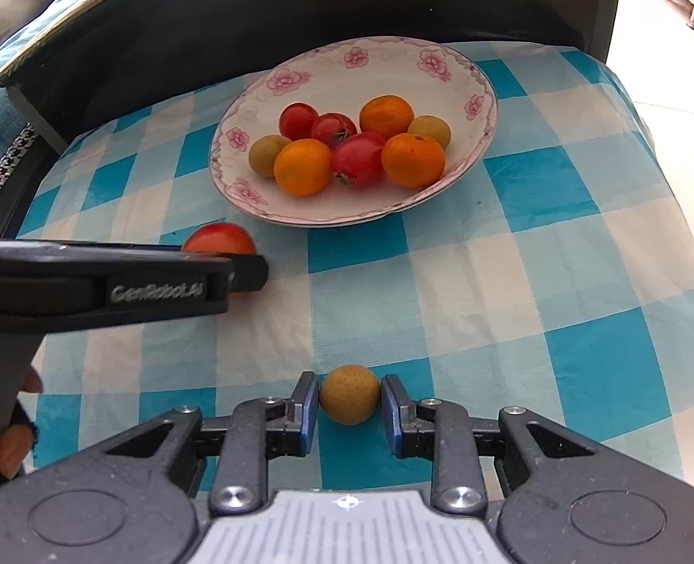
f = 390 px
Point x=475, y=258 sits nineteen centimetres from the camera.
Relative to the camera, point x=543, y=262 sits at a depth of eighteen centimetres.
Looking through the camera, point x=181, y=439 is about seven centimetres away.
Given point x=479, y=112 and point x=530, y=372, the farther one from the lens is point x=479, y=112.
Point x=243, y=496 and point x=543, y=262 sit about seventeen centimetres from each other.
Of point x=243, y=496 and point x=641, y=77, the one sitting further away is point x=641, y=77.
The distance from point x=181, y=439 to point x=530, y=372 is fourteen centimetres.
